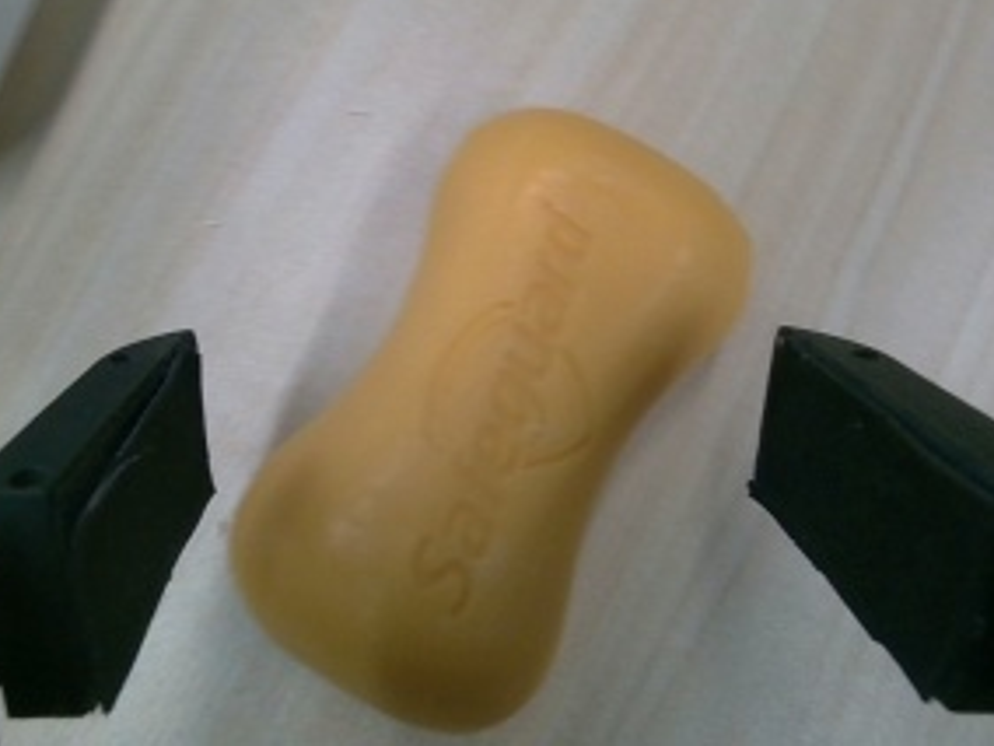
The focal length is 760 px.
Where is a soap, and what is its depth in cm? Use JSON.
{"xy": [502, 415], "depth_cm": 10.3}
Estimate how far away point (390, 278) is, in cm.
13.9
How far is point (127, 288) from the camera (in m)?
0.139
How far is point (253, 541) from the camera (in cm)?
10.7
